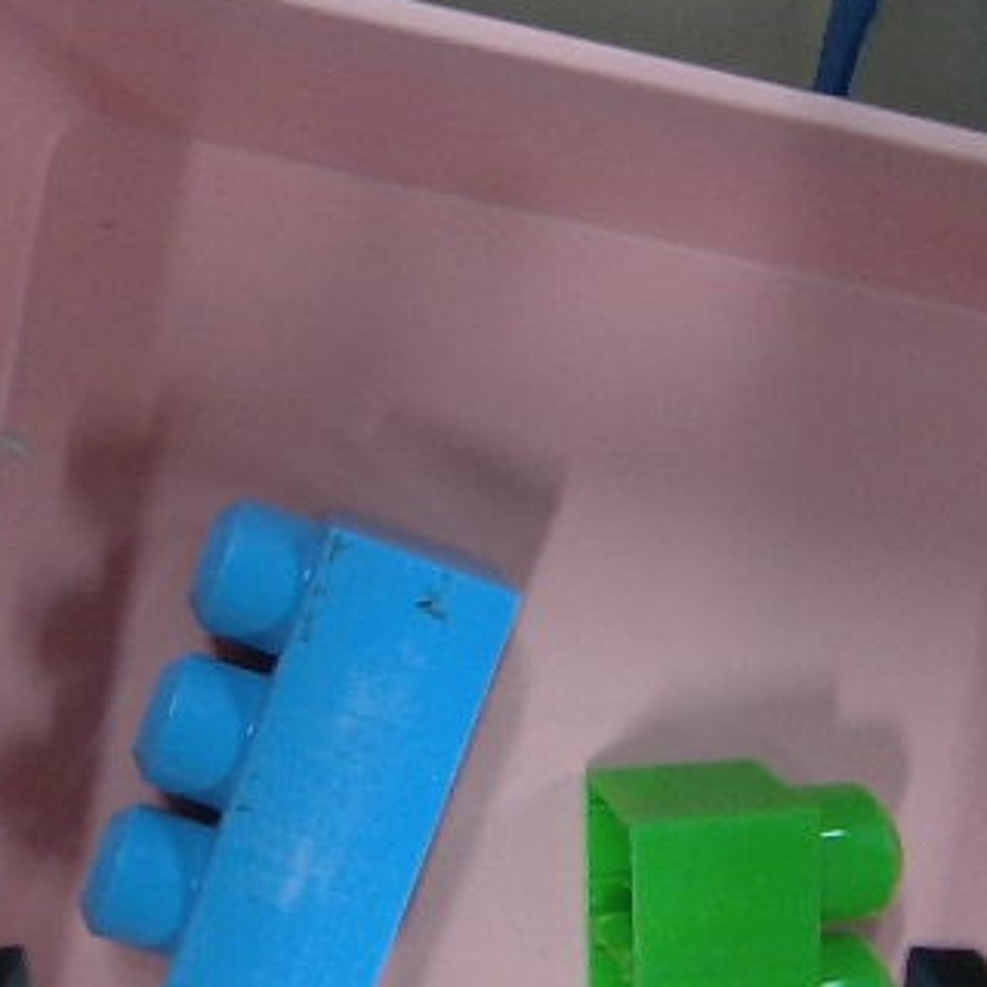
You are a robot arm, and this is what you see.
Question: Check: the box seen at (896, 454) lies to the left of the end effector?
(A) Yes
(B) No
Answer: B

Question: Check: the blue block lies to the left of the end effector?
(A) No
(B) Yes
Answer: B

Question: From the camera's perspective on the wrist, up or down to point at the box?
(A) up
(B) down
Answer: A

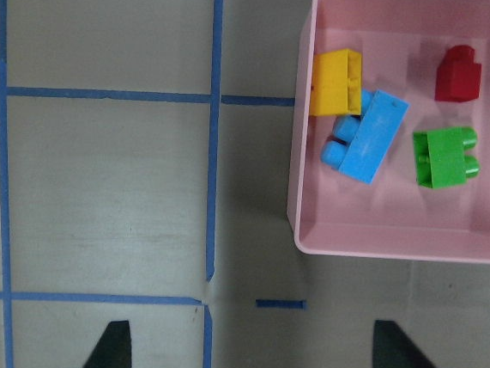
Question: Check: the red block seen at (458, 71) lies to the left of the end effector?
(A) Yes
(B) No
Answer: B

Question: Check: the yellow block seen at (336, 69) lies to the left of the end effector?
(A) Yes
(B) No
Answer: B

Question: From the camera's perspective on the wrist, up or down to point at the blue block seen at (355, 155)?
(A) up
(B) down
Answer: A

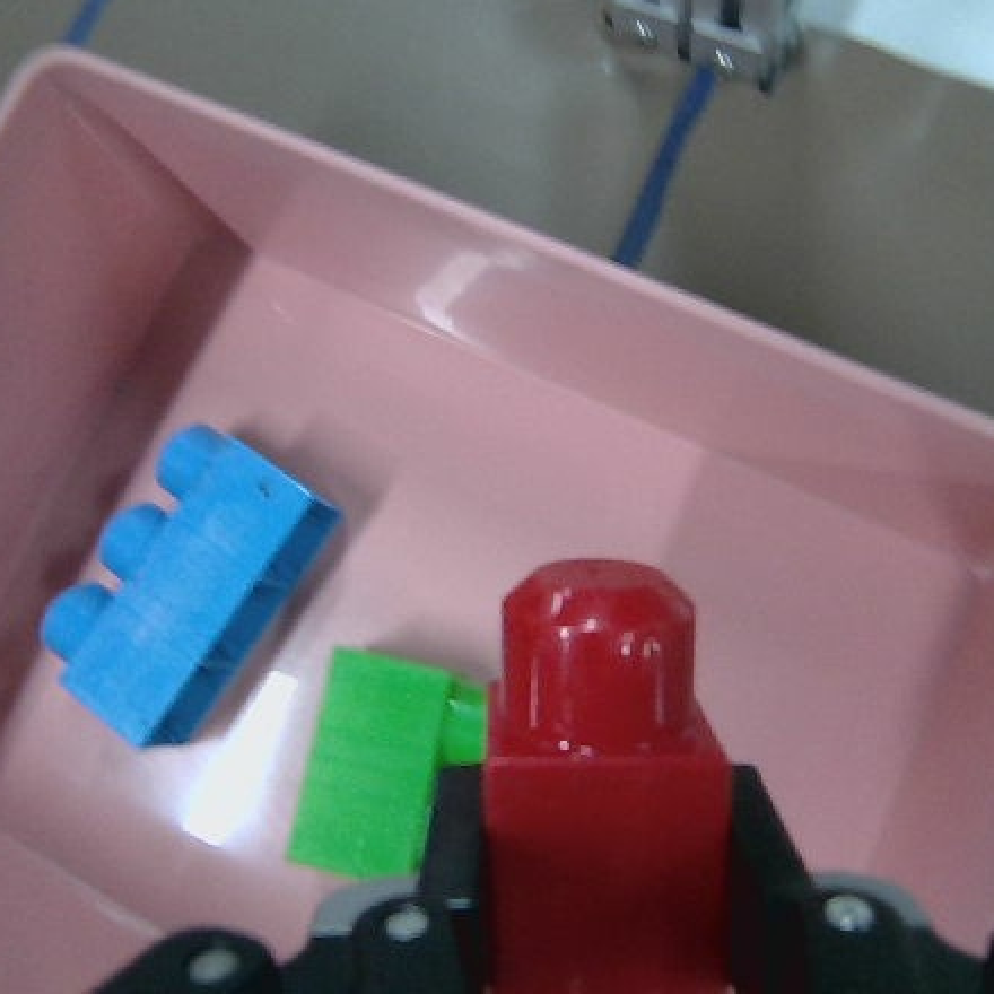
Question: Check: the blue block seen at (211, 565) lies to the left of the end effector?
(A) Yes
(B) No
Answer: A

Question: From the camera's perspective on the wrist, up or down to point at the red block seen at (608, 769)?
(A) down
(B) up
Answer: B

